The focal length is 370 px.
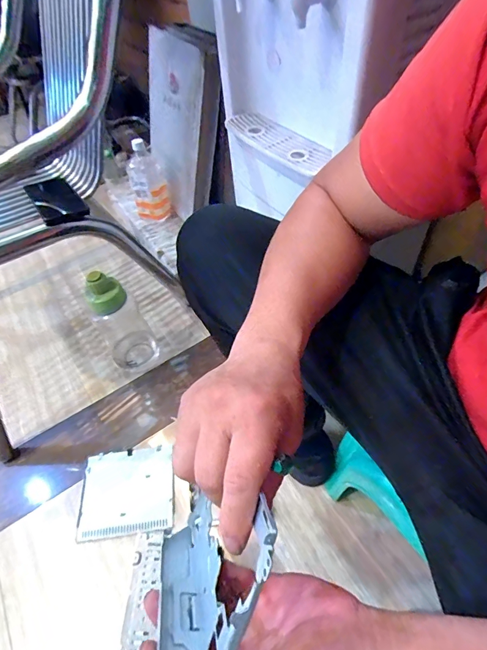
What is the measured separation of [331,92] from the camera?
451 millimetres

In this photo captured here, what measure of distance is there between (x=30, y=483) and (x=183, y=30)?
1.25m

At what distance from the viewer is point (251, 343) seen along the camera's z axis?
293 millimetres

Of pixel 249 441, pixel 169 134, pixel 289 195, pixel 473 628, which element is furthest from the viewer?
pixel 169 134

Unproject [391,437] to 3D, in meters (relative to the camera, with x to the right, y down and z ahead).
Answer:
(0.144, 0.110, 0.361)

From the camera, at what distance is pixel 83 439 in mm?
786

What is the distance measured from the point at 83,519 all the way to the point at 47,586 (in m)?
0.12

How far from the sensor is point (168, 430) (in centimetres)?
79.4

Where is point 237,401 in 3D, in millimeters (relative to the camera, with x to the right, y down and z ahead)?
(-4, 46, 223)

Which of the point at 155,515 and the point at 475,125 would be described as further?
the point at 155,515

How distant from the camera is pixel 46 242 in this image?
625mm

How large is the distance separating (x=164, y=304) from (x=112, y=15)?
0.63 metres

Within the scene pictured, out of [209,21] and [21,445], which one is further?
[209,21]

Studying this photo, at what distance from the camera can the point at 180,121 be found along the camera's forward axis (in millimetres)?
989

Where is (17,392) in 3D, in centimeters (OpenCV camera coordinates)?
(-52.1, 15.6, 85.1)

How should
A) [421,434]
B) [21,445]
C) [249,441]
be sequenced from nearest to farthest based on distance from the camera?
[249,441], [421,434], [21,445]

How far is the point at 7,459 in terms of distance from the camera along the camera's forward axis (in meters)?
0.75

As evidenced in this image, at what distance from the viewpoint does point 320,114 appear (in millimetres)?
490

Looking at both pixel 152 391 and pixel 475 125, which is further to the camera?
pixel 152 391

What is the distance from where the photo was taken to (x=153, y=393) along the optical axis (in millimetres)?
843

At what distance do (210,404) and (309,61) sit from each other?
468 millimetres

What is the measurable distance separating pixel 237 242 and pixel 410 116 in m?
0.27

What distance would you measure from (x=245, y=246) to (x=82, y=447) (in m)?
0.57
